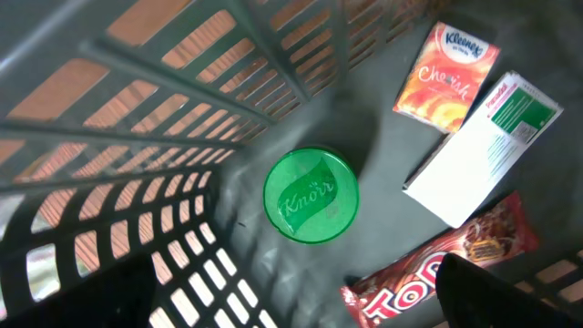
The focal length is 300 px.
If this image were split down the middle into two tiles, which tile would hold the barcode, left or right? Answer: right
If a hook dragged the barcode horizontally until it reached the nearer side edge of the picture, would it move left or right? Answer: right
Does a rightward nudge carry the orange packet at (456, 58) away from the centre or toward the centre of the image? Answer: away from the centre
